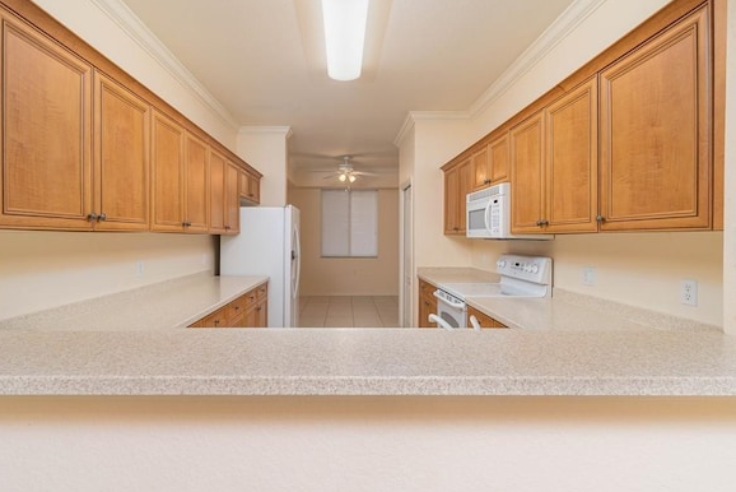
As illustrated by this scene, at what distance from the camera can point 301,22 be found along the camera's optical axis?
247 centimetres

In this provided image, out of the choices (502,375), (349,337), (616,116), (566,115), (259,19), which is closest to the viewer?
(502,375)

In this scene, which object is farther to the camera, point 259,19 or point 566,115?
point 259,19

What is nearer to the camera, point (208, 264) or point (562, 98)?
point (562, 98)

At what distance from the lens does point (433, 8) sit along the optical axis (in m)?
2.30

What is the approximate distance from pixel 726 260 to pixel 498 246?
245 centimetres

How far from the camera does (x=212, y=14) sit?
2.38m

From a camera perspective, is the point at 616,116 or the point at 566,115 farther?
the point at 566,115

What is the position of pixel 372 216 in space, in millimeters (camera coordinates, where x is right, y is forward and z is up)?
(109, 8001, 648)

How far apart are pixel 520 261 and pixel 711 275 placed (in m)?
1.40

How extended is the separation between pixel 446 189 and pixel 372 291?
4.24m

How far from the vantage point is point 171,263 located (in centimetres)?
311

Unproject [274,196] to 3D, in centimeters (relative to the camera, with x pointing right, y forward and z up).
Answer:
(-119, 473, 62)

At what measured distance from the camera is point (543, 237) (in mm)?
2661

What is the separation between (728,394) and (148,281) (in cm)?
307

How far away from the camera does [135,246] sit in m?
2.58

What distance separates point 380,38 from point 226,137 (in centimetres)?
240

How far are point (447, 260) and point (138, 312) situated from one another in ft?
10.1

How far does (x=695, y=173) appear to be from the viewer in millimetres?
1181

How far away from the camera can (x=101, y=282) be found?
2188 mm

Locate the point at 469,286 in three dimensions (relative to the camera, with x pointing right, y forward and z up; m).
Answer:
(0.85, 3.06, -0.33)

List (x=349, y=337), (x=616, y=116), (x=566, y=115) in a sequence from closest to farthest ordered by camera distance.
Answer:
(x=349, y=337) → (x=616, y=116) → (x=566, y=115)

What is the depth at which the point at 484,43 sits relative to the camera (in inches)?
107
